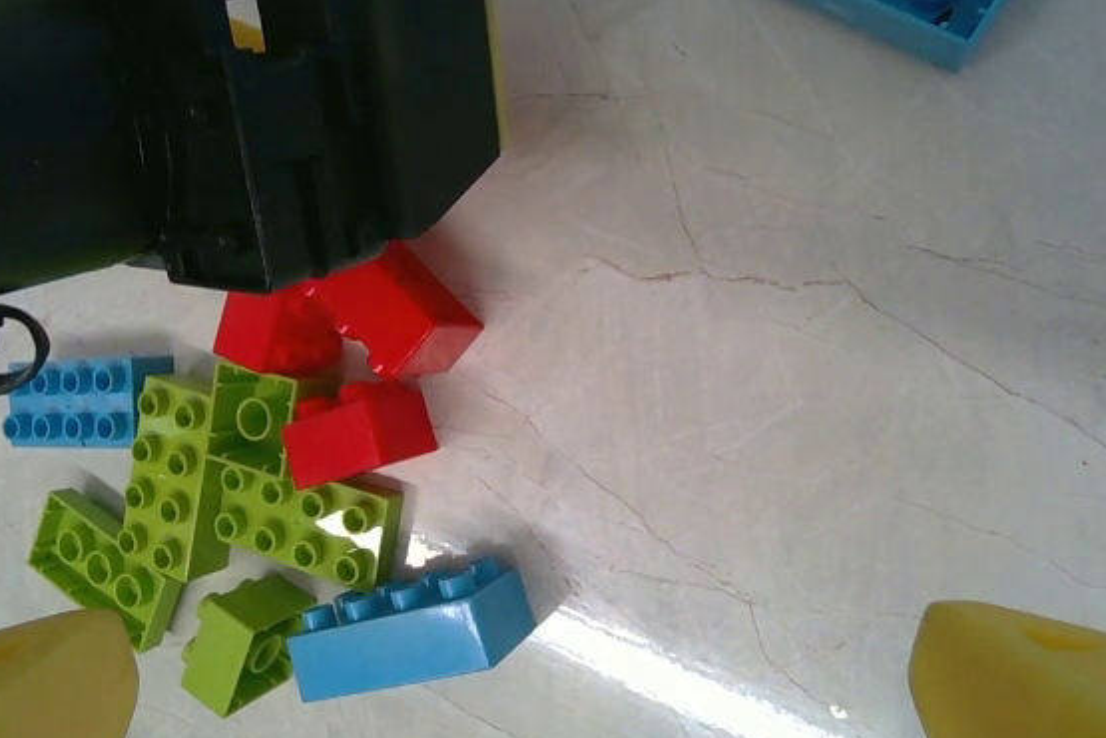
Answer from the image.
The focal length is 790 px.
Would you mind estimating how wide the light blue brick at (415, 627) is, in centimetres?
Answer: 2.7 cm.
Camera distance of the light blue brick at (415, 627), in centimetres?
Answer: 20.9 cm.
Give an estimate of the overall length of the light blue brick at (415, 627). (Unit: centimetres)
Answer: 7.0 cm.
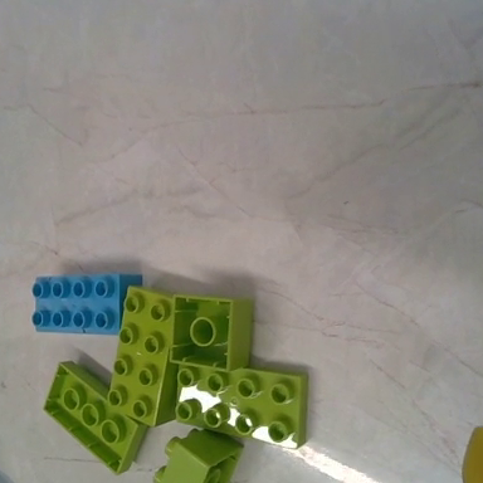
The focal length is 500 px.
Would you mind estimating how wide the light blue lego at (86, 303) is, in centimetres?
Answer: 3.1 cm.
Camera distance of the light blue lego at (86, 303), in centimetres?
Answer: 26.4 cm.
